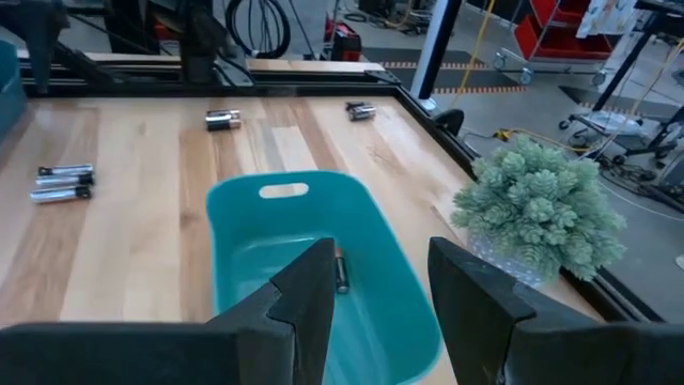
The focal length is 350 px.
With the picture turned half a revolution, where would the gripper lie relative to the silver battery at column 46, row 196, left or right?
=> left
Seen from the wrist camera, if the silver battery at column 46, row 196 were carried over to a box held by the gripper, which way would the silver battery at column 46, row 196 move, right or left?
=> right
